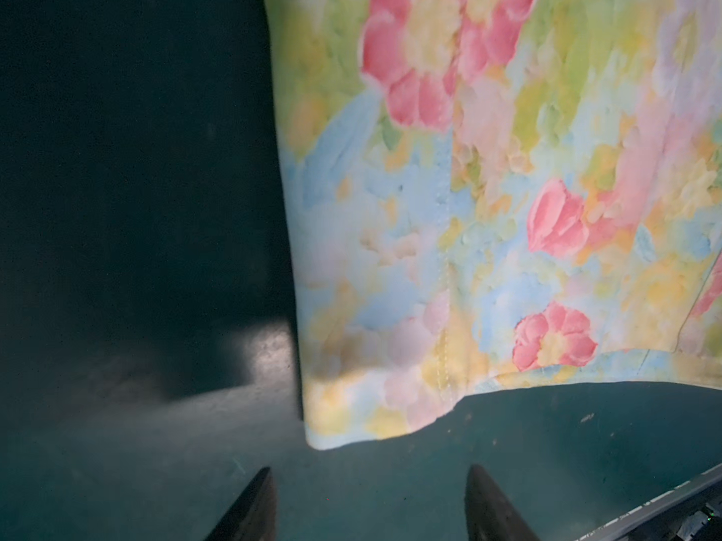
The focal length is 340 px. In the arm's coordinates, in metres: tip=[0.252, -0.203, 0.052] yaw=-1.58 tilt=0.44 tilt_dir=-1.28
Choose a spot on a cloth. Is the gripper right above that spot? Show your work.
Cloth: at (566, 137)
Spot straight below the gripper: (339, 391)
Gap right in the image ≈ 0.088 m
Gap up in the image ≈ 0.080 m
Image right, in the arm's axes = (cos(yaw), sin(yaw)) = (cos(-1.58), sin(-1.58)) = (-0.009, -1.000)
Image up, in the arm's axes = (-sin(yaw), cos(yaw)) = (1.000, -0.009)
Move = gap right × image right + gap up × image up = 0.088 × (-0.009, -1.000) + 0.080 × (1.000, -0.009) = (0.079, -0.089) m
Goal = tip + move = (0.252, -0.203) + (0.079, -0.089) = (0.331, -0.292) m
Length of the move = √(0.079² + (-0.089)²) = 0.119 m
Lined up (within 0.02 m)? 0.119 ≥ 0.02, so no
